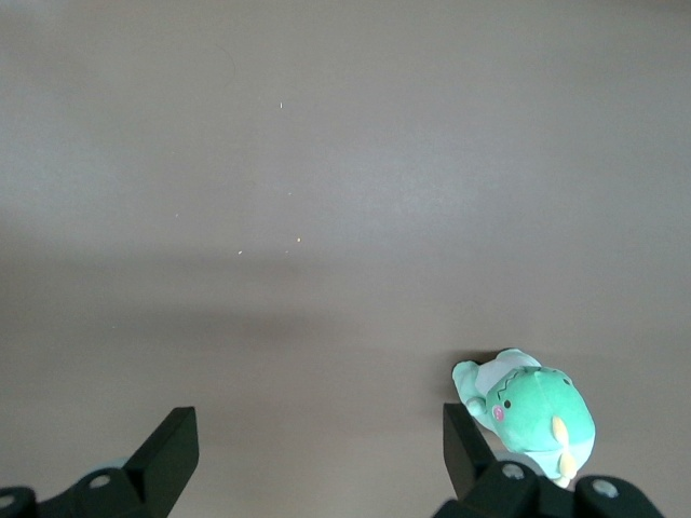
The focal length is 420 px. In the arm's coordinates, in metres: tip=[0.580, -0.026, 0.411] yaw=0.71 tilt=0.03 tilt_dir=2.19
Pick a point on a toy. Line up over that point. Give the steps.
Toy: pixel (529, 414)
Going straight down, the gripper lands at: (336, 279)
Error right in the image ≈ 0.194 m
Error up in the image ≈ -0.118 m
Image right, in the arm's axes = (cos(yaw), sin(yaw)) = (cos(0.71), sin(0.71)) = (0.758, 0.652)
Image up, in the arm's axes = (-sin(yaw), cos(yaw)) = (-0.652, 0.758)
Move = error right × image right + error up × image up = 0.194 × (0.758, 0.652) + (-0.118) × (-0.652, 0.758) = (0.224, 0.037) m
Target = tip + move = (0.580, -0.026) + (0.224, 0.037) = (0.804, 0.011) m
Length of the move = √(0.224² + 0.037²) = 0.227 m
Already lined up (within 0.02 m)? 0.227 ≥ 0.02, so no
